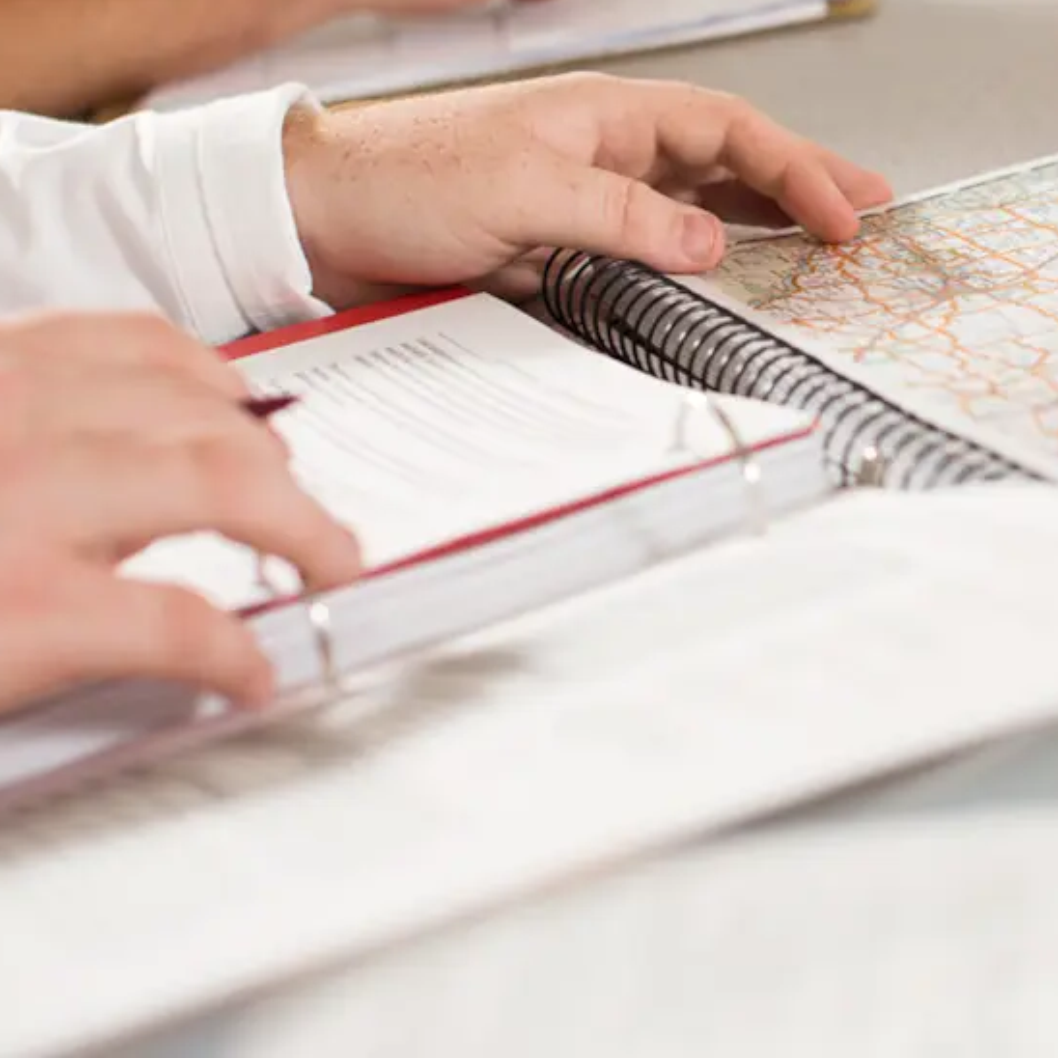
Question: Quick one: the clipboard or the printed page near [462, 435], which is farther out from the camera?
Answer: The clipboard.

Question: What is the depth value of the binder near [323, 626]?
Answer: Approx. 762 millimeters.

